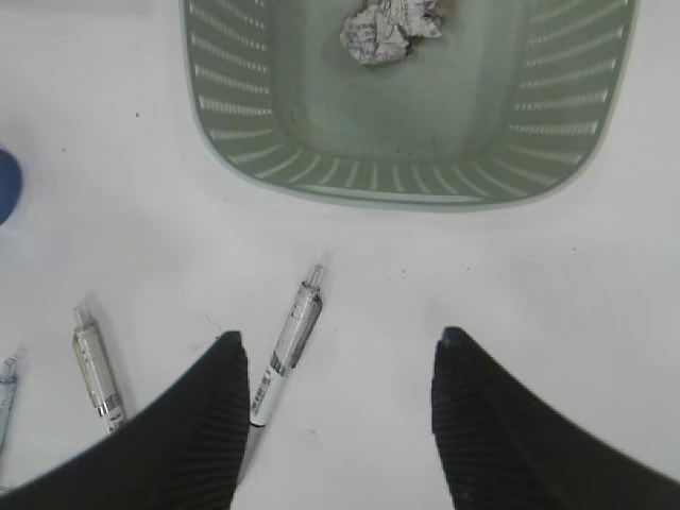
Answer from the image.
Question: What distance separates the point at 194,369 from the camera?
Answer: roughly 9.7 cm

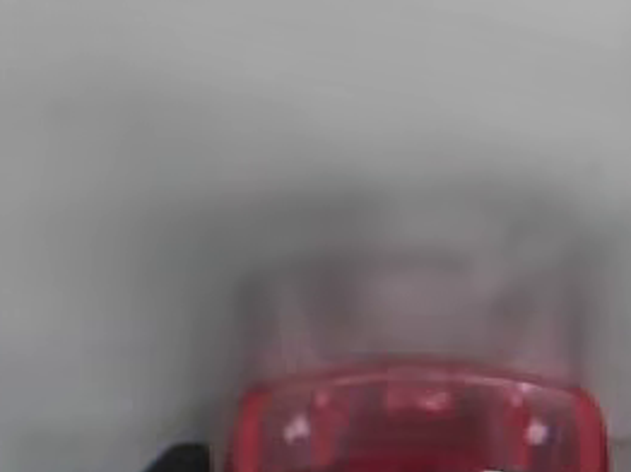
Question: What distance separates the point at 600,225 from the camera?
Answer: roughly 11.7 cm

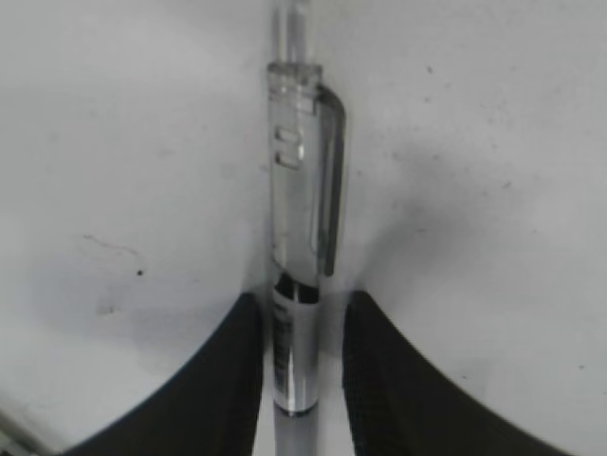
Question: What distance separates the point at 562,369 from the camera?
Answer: roughly 12.8 cm

